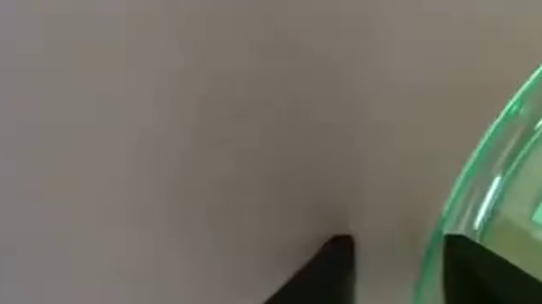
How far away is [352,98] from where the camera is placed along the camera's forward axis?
99 millimetres

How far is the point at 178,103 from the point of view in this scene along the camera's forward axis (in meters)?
0.10

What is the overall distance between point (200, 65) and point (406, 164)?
0.143 ft

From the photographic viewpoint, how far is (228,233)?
0.345 ft

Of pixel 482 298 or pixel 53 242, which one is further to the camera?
pixel 53 242

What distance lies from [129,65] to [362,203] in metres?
0.05

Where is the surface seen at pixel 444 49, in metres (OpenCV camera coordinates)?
(0.033, -0.019, 0.099)

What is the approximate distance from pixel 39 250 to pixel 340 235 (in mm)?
53

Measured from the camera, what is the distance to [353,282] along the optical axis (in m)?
0.09

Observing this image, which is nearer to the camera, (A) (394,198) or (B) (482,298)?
(B) (482,298)

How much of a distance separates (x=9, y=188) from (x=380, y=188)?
6.5 cm

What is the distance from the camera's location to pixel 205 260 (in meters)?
0.11

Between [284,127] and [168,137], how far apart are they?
2.0 cm

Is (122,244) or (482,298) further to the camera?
(122,244)

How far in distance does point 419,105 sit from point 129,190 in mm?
55

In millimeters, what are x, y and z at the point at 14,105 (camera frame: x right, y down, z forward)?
(-39, -7, 91)

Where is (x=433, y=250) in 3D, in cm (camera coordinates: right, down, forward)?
(3.5, 2.1, 11.3)

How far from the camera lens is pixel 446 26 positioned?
0.319 feet

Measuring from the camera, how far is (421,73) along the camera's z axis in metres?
0.10

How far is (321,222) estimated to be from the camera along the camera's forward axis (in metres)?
0.11

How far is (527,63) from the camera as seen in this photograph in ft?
0.34
